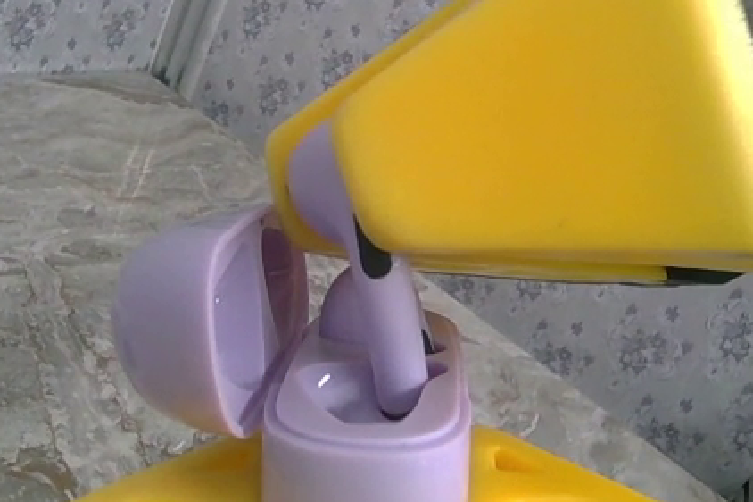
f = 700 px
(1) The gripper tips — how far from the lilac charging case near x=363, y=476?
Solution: 3.4 centimetres.
